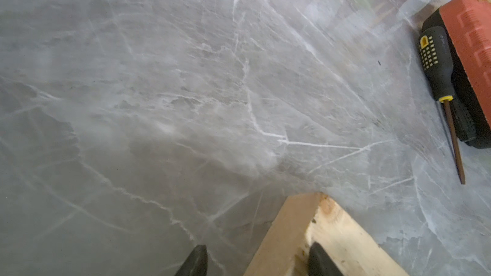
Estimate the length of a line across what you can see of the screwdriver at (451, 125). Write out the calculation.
True size: about 18.9 cm
Edges: (429, 28), (465, 182)
Size in the image = sqrt((465 - 429)^2 + (182 - 28)^2) = 158 px
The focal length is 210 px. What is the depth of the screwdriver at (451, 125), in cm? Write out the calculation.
Depth = focal length * true size / size in the image = 210 * 18.9 / 158 = 25.1 cm
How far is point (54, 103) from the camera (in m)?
0.109
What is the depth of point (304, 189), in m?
0.154
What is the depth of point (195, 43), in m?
0.153
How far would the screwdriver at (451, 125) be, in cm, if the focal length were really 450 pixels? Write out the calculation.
Depth = focal length * true size / size in the image = 450 * 18.9 / 158 = 53.8 cm
